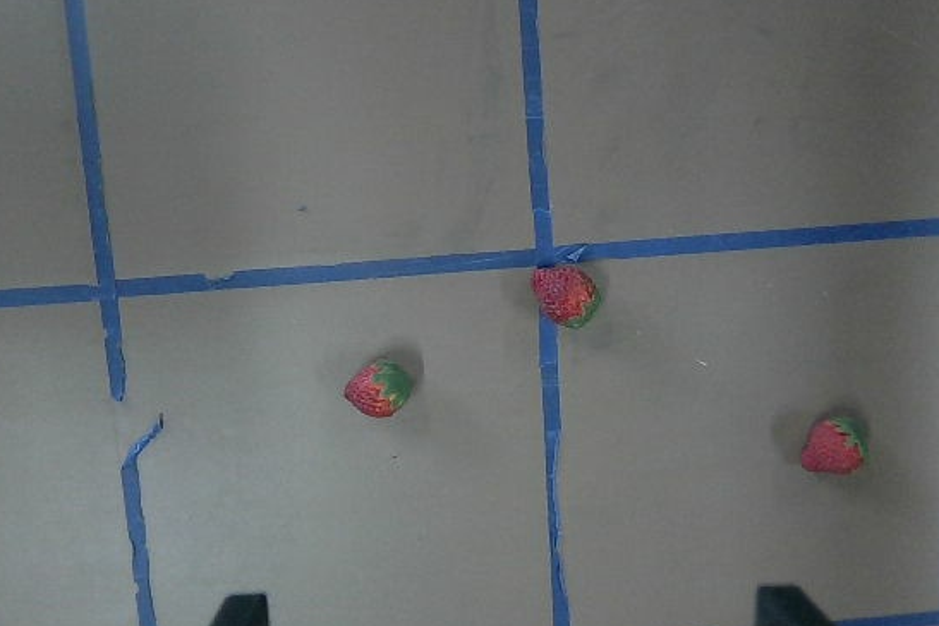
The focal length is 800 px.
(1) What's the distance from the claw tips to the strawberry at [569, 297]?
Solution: Looks like 0.27 meters.
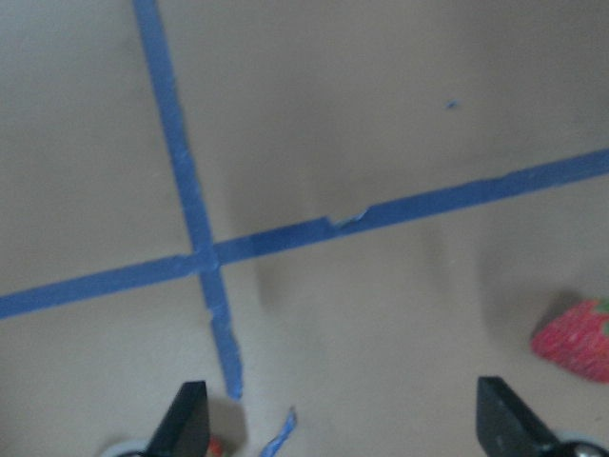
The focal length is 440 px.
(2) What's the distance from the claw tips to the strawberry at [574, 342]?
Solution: Looks like 0.09 meters.
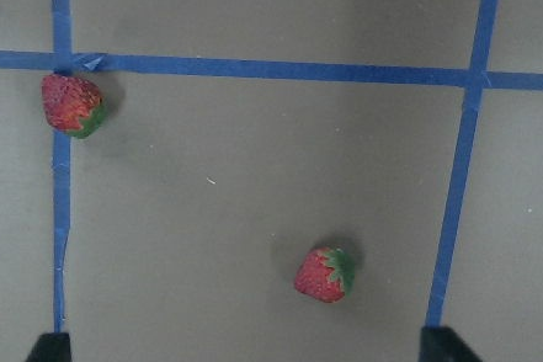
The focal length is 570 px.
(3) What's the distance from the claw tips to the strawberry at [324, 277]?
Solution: Looks like 0.18 meters.
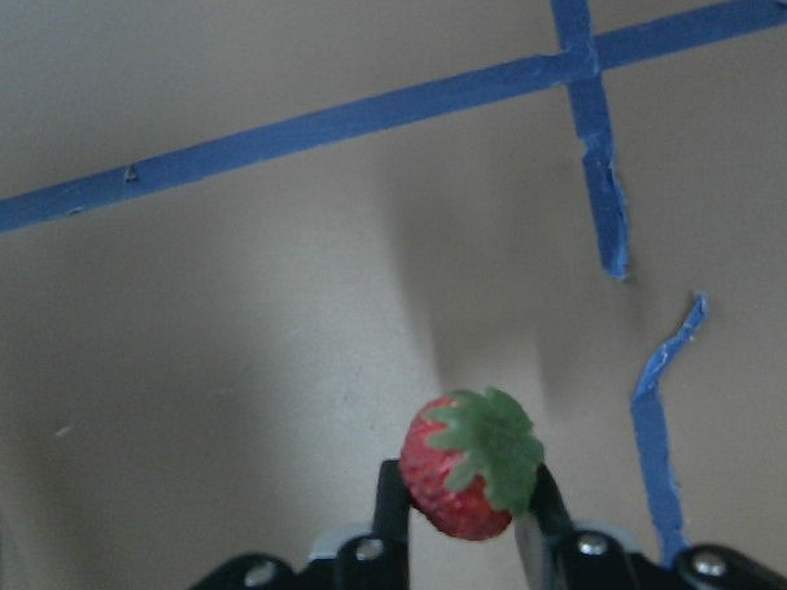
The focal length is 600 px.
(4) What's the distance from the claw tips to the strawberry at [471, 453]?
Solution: Looks like 0.04 meters.
